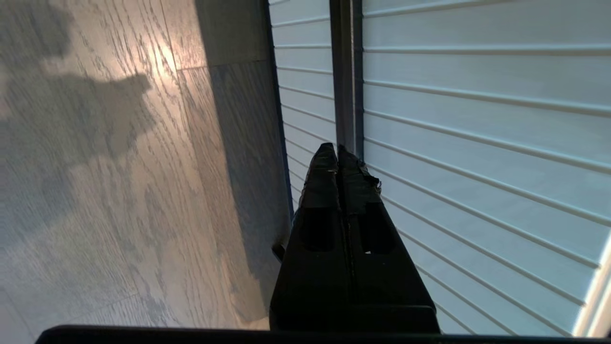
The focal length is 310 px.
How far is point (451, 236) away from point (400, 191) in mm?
46

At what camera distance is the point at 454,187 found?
0.18 meters

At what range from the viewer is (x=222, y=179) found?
18.97 inches

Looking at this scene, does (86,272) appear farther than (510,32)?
Yes

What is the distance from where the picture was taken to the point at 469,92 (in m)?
0.16

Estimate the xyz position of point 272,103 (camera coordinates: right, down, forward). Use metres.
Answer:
(-0.056, -0.109, 0.482)

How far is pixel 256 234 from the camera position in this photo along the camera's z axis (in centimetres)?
54.7

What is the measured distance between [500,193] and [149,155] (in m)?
0.41

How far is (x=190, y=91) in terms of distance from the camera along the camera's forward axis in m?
0.42

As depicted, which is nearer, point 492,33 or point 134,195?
point 492,33

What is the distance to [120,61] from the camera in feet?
1.20

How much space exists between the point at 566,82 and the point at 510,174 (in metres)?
0.05

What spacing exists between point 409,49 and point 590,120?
95 millimetres

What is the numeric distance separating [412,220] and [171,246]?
0.39m

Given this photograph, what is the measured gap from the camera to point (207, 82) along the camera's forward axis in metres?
0.42

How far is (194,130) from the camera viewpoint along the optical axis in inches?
17.14

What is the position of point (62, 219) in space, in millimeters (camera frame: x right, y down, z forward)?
(-311, 58, 387)

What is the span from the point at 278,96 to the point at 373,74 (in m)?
0.17

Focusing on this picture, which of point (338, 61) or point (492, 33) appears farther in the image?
point (338, 61)

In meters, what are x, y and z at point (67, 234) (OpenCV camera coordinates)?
(-0.310, 0.078, 0.394)

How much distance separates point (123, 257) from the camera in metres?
0.44

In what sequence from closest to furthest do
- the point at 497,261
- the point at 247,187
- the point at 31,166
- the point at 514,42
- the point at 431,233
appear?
the point at 514,42 → the point at 497,261 → the point at 431,233 → the point at 31,166 → the point at 247,187

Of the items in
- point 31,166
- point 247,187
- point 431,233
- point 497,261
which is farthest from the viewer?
point 247,187
